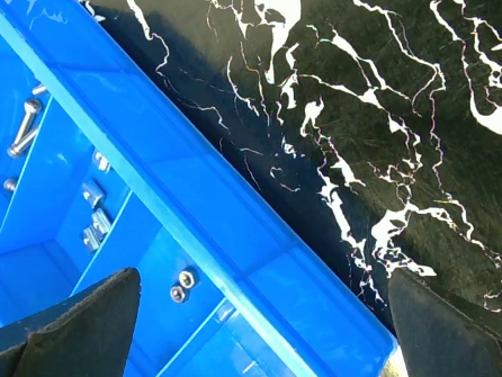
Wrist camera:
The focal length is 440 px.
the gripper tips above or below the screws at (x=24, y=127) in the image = below
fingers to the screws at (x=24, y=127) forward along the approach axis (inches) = 8.5
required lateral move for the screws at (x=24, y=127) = left
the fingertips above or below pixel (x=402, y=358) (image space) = above
